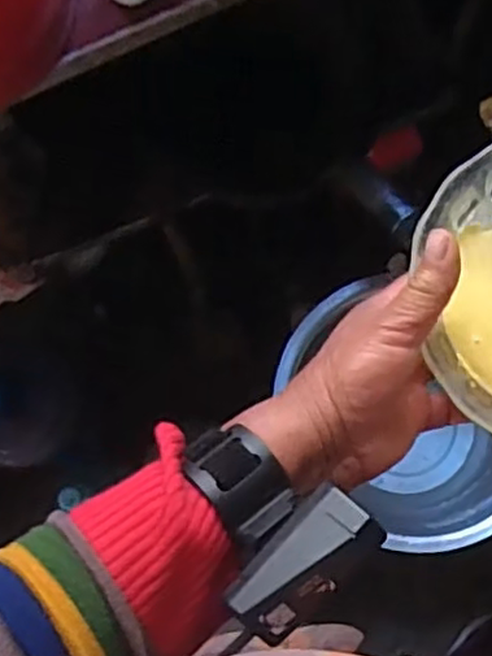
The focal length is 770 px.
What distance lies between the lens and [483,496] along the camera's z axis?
797 millimetres

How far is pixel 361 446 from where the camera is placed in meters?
0.362

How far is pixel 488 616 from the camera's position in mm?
1115

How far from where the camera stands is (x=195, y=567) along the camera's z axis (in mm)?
322

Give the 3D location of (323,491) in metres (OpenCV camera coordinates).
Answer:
(0.034, 0.071, 0.328)

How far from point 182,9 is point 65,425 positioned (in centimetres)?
56.3

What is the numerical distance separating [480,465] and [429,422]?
0.460m

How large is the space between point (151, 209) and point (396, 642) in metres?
0.721

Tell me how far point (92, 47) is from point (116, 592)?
421 millimetres

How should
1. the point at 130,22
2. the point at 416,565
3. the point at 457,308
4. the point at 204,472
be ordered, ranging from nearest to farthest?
the point at 204,472 < the point at 457,308 < the point at 130,22 < the point at 416,565

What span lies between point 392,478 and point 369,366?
1.794 ft

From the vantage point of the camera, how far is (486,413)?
0.367 m

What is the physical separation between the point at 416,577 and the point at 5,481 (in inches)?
26.58

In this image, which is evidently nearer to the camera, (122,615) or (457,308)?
(122,615)

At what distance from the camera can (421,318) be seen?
357mm

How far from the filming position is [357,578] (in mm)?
1139

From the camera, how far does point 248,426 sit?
0.352 meters

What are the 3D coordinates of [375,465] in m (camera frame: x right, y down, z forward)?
(0.064, 0.068, 0.372)

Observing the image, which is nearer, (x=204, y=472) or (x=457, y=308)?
(x=204, y=472)

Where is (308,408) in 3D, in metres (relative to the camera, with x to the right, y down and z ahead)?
(0.029, 0.038, 0.355)

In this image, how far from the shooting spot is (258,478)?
1.104 ft

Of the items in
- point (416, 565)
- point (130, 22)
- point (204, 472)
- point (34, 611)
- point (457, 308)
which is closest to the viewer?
point (34, 611)

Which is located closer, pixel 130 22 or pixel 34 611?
pixel 34 611
